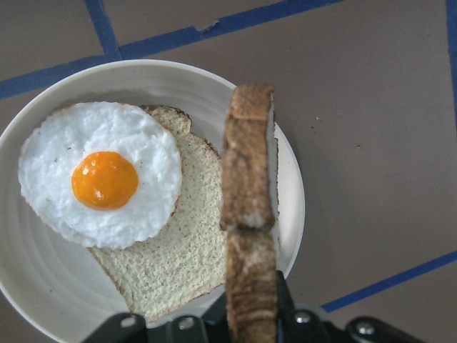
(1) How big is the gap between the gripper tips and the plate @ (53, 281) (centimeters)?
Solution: 14.0 centimetres
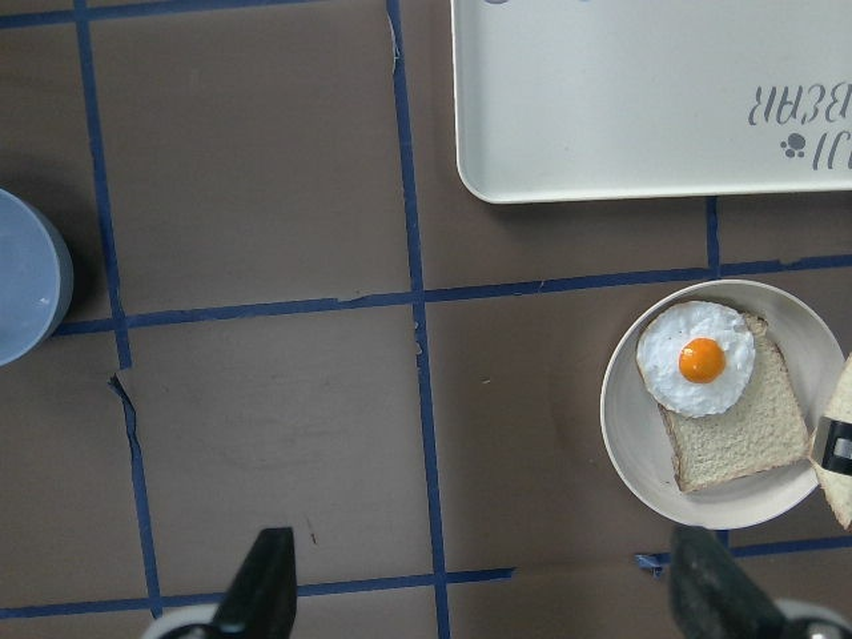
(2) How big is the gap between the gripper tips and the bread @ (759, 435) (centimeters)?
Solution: 41.4 centimetres
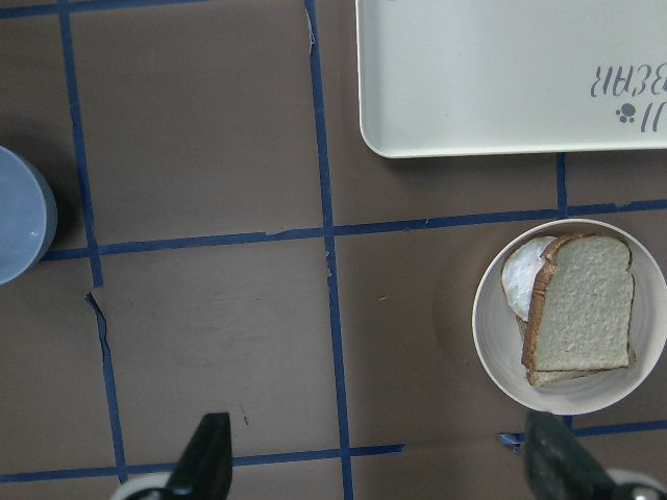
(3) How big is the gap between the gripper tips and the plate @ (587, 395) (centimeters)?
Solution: 43.2 centimetres
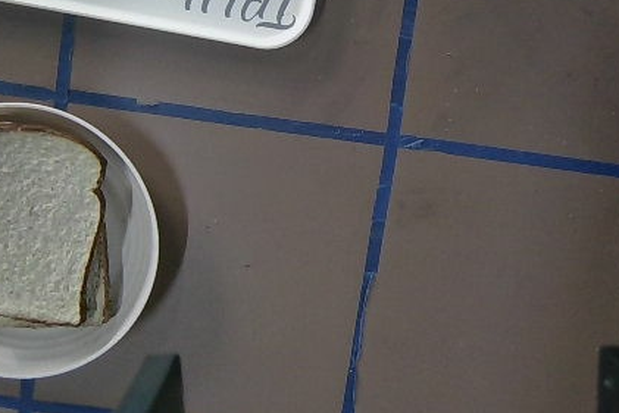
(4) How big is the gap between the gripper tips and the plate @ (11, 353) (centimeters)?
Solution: 43.8 centimetres
